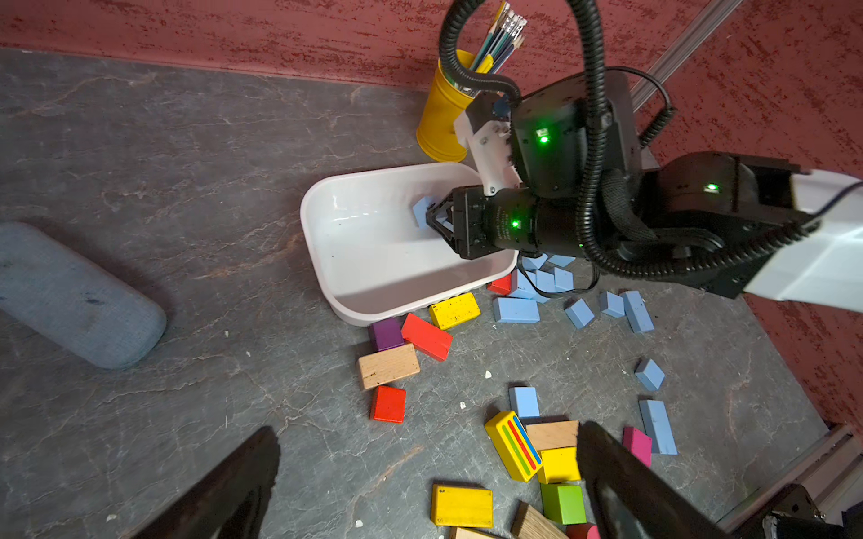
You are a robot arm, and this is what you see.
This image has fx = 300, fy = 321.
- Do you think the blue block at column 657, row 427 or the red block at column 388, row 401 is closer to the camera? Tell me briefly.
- It's the red block.
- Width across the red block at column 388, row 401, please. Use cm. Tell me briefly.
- Around 3.2 centimeters, I'd say.
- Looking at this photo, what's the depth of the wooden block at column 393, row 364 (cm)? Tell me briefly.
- I'd estimate 31.2 centimeters.
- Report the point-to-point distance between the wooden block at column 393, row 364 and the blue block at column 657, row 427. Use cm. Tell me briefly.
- Around 35.9 centimeters, point to point.
